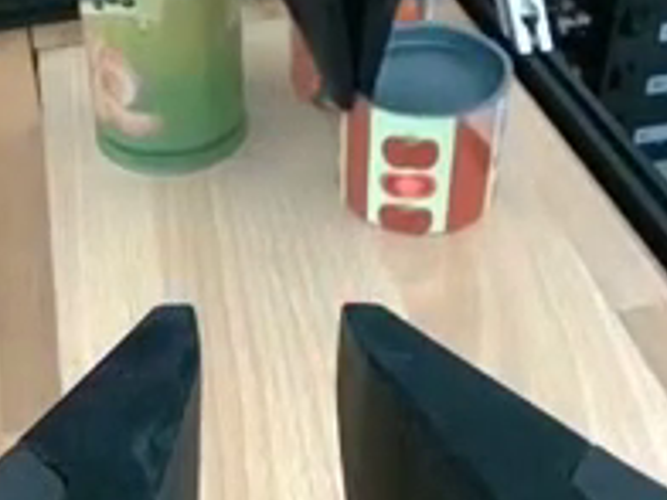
Query: What's the camera's distance to the surface at (96, 474)? Answer in cm. Roughly is fine. Reply in plain English.
Result: The camera is 7 cm from the surface at (96, 474).
Query: What's the camera's distance to the surface at (188, 416)? Answer in cm. Roughly is fine. Reply in plain English.
Result: The camera is 9 cm from the surface at (188, 416).
Query: What's the camera's distance to the surface at (495, 83)? Answer in cm. Roughly is fine. Reply in plain English.
Result: The camera is 42 cm from the surface at (495, 83).
Query: What's the camera's distance to the surface at (461, 113)? Answer in cm. Roughly is fine. Reply in plain English.
Result: The camera is 40 cm from the surface at (461, 113).
Query: What's the camera's distance to the surface at (205, 32)? Answer in cm. Roughly is fine. Reply in plain English.
Result: The camera is 43 cm from the surface at (205, 32).
Query: What's the camera's distance to the surface at (314, 454)? Answer in cm. Roughly is fine. Reply in plain English.
Result: The camera is 36 cm from the surface at (314, 454).
